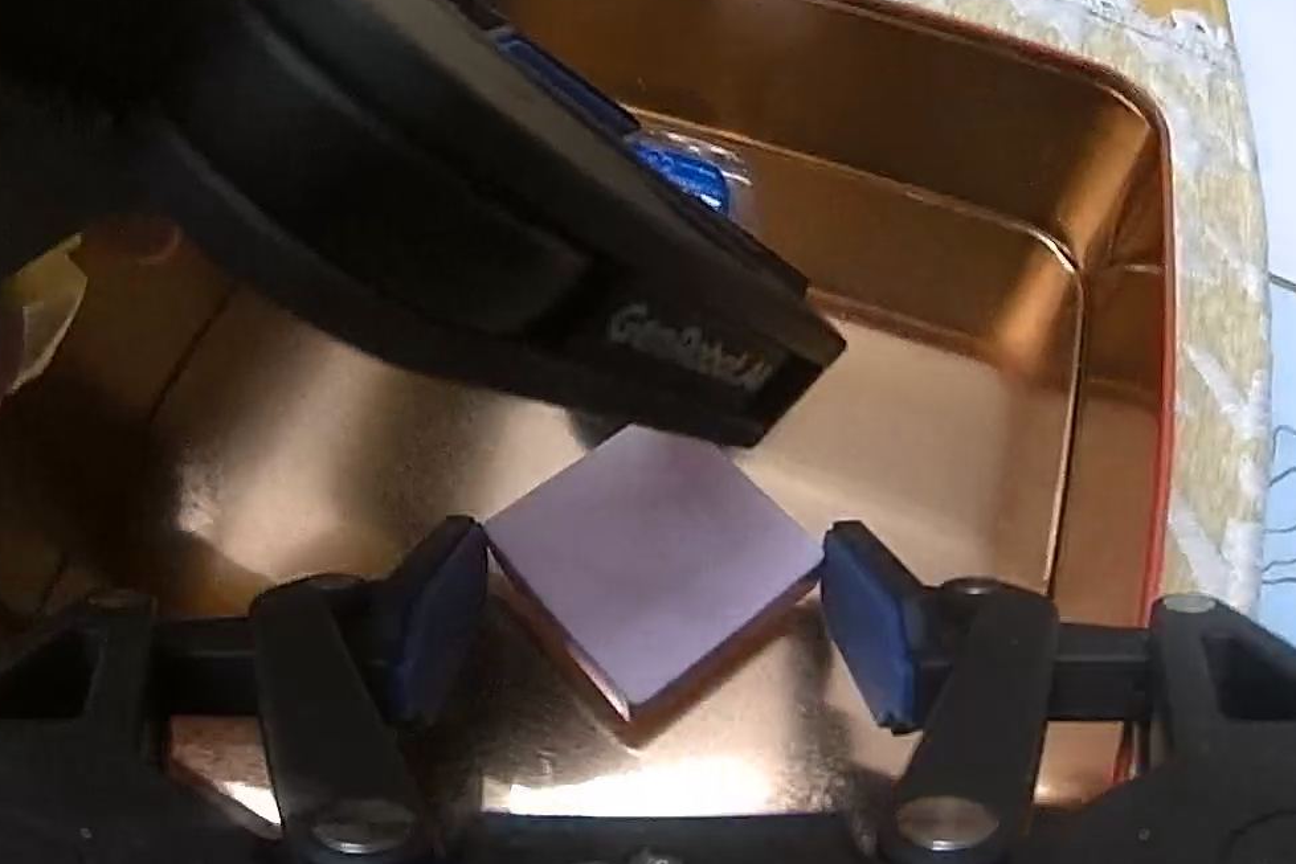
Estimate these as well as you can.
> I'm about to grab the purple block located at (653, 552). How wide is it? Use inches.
1.5 inches
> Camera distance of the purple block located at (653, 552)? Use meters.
0.145 meters
